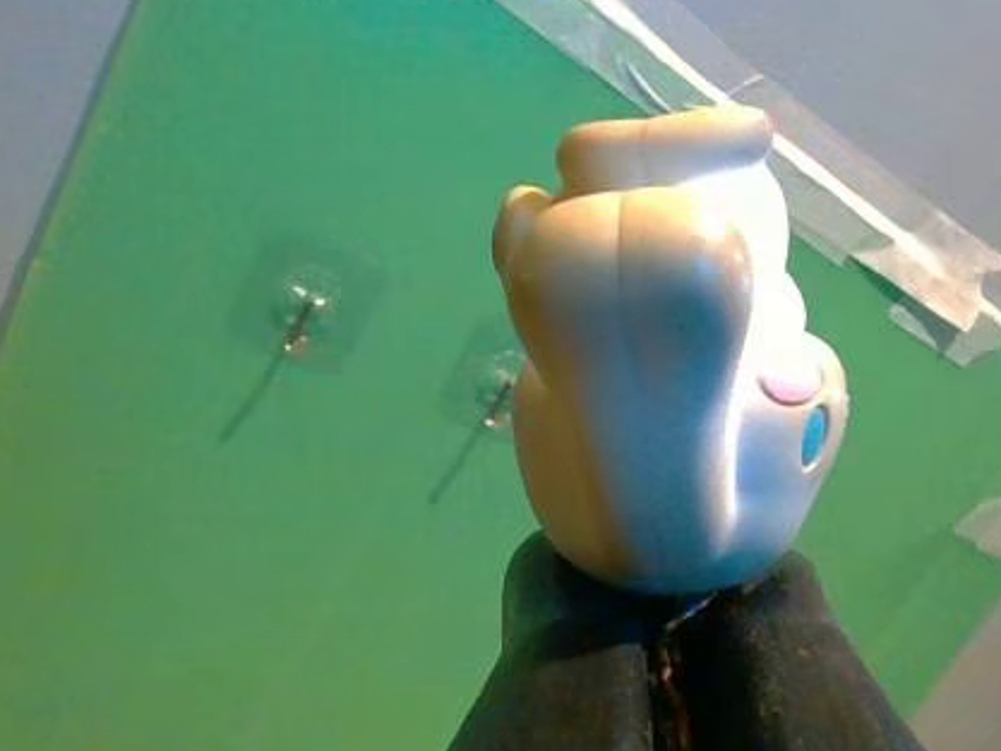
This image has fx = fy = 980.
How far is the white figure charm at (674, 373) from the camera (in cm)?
7.5
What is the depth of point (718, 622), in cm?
7.8
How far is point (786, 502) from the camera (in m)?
0.076
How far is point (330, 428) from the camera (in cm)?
41.0
